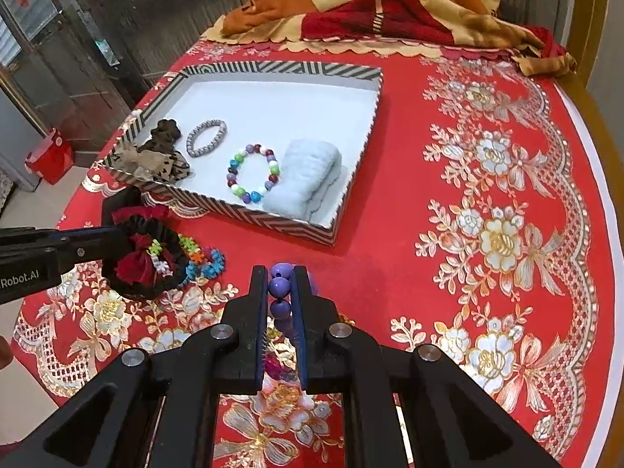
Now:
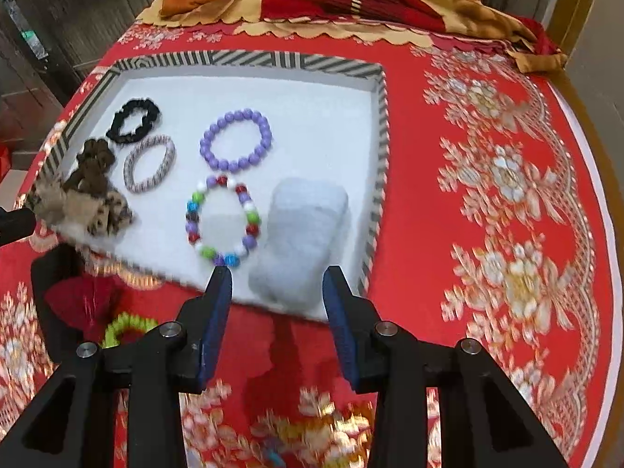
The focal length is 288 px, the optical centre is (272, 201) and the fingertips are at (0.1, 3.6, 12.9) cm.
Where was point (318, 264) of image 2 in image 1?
[308, 187]
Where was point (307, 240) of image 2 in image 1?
[303, 174]
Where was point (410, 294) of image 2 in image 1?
[388, 231]
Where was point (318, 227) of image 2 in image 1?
[312, 166]
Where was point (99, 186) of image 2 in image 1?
[167, 148]
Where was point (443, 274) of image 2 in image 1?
[420, 221]
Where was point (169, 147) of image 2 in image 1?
[222, 126]
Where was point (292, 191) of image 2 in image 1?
[297, 145]
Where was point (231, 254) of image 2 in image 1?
[255, 192]
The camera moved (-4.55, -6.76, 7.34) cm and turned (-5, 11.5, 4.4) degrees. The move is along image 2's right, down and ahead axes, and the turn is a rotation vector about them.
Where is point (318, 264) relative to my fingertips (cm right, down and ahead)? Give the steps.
In image 1: (308, 187)
Lens distortion: small
With the camera's turn undone = (308, 187) rotated by (5, -11.5, -4.4) degrees = (248, 161)
Shift in y = 161 − 264 = -103 px
Pixels from centre = 161 − 201 = -40 px
Depth = (focal length × move down − pixels from centre × move ahead) / shift = (288 × (-6.76) − (-40) × 7.34) / (-103) = (-1946.88 − (-293.6)) / (-103) = -1653.28 / (-103) = 16.1 cm
Right of the camera = (x − centre x) × depth / focal length = (318 − 272) × 16.1 / 288 = 2.6 cm
Down from the camera = (y − centre y) × depth / focal length = (264 − 201) × 16.1 / 288 = 3.5 cm
From the fingertips = (right, down, depth) − fingertips = (2.6, 3.5, 16.1) − (0.1, 3.6, 12.9) = (2.5, -0.1, 3.2) cm
Between the fingers? no
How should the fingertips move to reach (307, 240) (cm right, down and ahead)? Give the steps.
In image 1: (303, 174)
Lens distortion: small
With the camera's turn undone = (303, 174) rotated by (5, -11.5, -4.4) degrees = (242, 148)
Shift in y = 148 − 240 = -92 px
Pixels from centre = 148 − 201 = -53 px
Depth = (focal length × move down − pixels from centre × move ahead) / shift = (288 × (-6.76) − (-53) × 7.34) / (-92) = (-1946.88 − (-389.02)) / (-92) = -1557.86 / (-92) = 16.9 cm
Right of the camera = (x − centre x) × depth / focal length = (307 − 272) × 16.9 / 288 = 2.1 cm
Down from the camera = (y − centre y) × depth / focal length = (240 − 201) × 16.9 / 288 = 2.3 cm
From the fingertips = (right, down, depth) − fingertips = (2.1, 2.3, 16.9) − (0.1, 3.6, 12.9) = (2.0, -1.3, 4.0) cm
Between the fingers? no
